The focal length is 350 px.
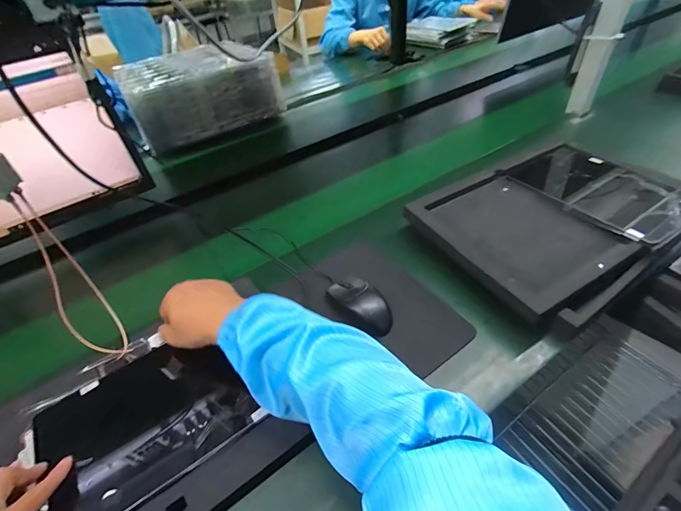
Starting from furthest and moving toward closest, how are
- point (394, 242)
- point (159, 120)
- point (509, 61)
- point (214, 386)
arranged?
point (509, 61)
point (159, 120)
point (214, 386)
point (394, 242)

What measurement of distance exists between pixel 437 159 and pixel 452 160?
1.73 inches

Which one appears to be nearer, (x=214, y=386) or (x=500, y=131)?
(x=214, y=386)

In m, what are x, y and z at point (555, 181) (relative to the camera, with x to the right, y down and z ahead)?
(0.649, -0.223, 1.058)

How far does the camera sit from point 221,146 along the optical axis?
3.405ft

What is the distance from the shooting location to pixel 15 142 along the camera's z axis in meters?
0.580

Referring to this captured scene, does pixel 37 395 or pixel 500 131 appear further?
pixel 500 131

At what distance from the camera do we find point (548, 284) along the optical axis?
48.2 centimetres

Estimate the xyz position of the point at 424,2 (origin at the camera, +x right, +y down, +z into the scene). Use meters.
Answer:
(0.450, -1.362, 1.885)

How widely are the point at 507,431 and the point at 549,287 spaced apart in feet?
0.849

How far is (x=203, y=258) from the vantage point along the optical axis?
674 millimetres

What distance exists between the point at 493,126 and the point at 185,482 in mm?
1178

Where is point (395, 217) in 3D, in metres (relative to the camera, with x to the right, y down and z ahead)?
(0.104, -0.072, 0.661)

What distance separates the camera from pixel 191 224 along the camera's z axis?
2.663 feet

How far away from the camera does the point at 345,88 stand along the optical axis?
51.81 inches

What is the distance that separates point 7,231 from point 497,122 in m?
1.260

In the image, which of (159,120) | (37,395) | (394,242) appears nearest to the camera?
(37,395)

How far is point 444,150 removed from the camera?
1028mm

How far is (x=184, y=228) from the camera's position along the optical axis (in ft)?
2.637

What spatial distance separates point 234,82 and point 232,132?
13.5 cm

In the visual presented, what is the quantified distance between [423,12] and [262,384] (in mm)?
2157

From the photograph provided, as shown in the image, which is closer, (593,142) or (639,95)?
(639,95)

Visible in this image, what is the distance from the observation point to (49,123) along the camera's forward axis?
610 mm
